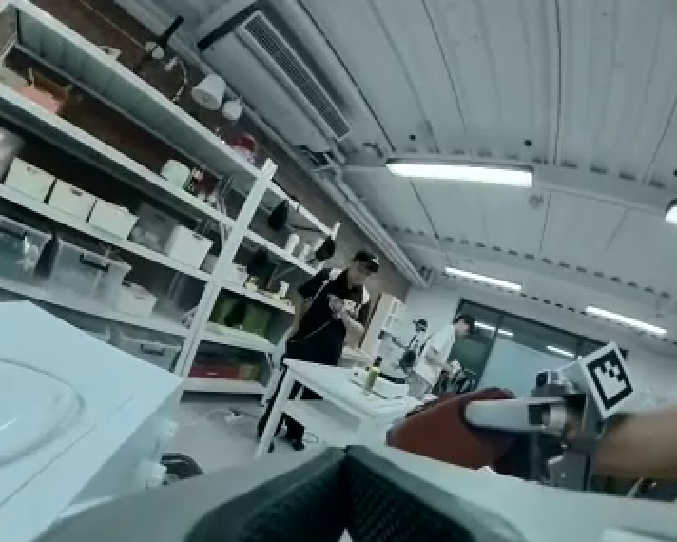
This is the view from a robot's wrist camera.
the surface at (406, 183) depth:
338 cm
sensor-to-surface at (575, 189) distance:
174 cm
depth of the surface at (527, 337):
473 cm
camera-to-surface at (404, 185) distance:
345 cm
